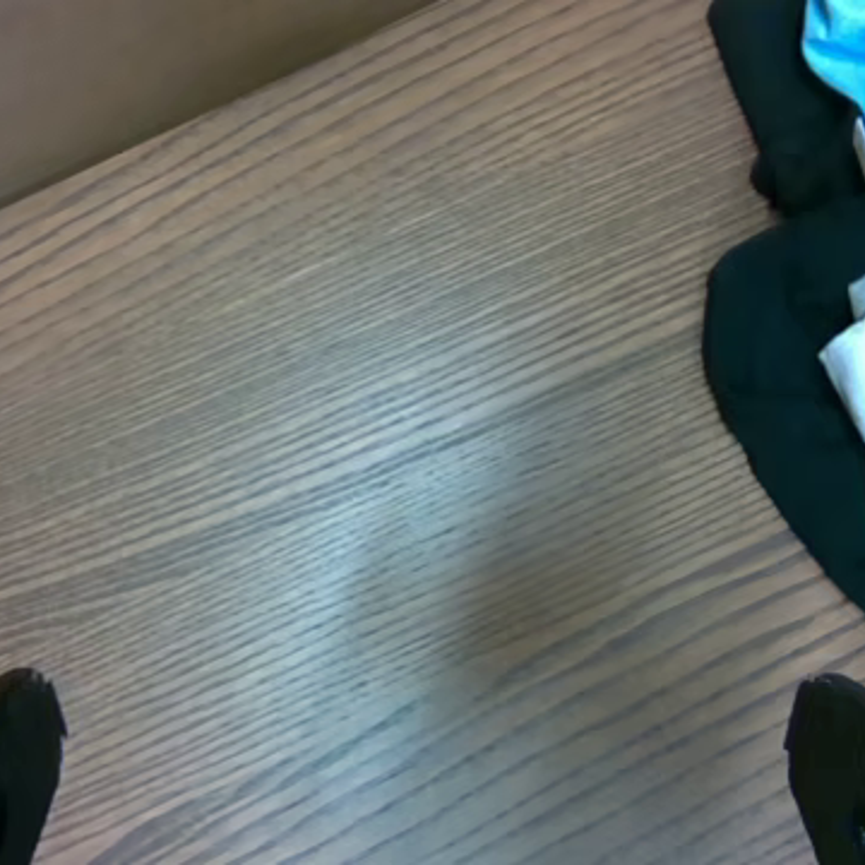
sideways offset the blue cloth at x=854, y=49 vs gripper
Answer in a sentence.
Measured left/right from the fingertips, the blue cloth sits 15.6 cm to the right.
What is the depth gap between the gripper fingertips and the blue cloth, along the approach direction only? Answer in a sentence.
The along-axis distance from the fingertips to the blue cloth works out to 24.4 cm.
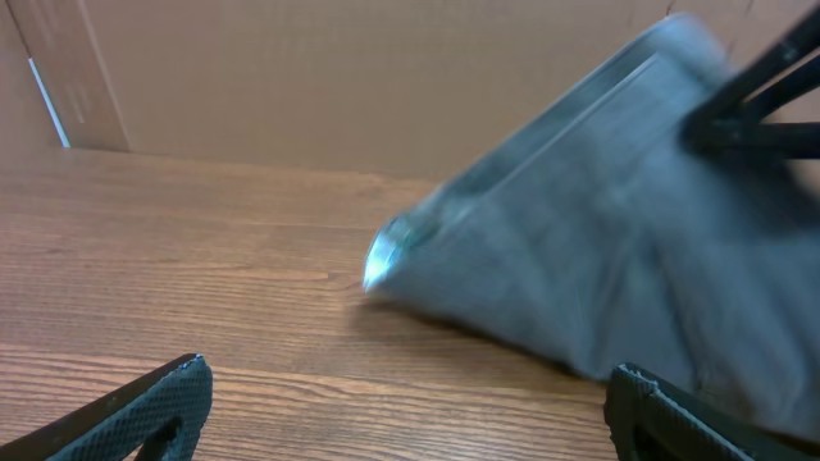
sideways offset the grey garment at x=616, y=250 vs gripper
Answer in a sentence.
Measured left/right from the fingertips, the grey garment sits 12.5 cm to the right.
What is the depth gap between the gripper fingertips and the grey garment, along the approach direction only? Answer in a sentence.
The along-axis distance from the fingertips to the grey garment works out to 15.0 cm.
